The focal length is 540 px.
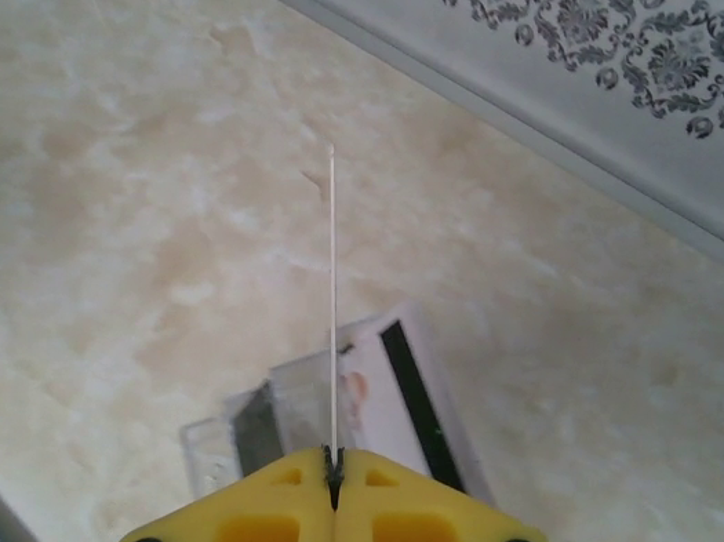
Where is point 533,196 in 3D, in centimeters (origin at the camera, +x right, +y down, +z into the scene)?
(10.7, -4.7, 34.7)

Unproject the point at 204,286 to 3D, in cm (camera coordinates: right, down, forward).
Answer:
(-9.2, 0.9, 31.3)

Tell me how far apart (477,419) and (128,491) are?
17.9 cm

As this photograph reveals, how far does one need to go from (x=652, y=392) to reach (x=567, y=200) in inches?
4.87

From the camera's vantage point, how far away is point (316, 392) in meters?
0.21

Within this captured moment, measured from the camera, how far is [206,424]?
27.6 centimetres

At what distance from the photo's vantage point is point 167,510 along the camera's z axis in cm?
25.6

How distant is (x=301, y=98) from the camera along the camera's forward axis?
38.3cm

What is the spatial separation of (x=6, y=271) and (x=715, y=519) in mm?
403

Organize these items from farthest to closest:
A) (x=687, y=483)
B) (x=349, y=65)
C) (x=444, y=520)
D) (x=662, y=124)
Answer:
(x=349, y=65), (x=662, y=124), (x=687, y=483), (x=444, y=520)

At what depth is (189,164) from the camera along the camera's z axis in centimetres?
35.4

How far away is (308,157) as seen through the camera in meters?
0.36

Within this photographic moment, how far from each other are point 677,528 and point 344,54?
1.169 feet

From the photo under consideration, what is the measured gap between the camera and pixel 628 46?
31.4 cm

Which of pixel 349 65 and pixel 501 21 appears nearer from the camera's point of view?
pixel 501 21

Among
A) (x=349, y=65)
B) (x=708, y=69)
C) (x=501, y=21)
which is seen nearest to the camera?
(x=708, y=69)

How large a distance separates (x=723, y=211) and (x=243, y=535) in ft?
1.18

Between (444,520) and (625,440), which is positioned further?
(625,440)

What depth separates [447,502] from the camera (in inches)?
2.84

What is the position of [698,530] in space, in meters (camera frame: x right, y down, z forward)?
(0.158, 0.122, 0.259)

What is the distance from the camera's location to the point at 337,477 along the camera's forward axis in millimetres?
79

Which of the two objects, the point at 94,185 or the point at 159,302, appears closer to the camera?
the point at 159,302

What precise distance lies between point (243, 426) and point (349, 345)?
6.2 cm
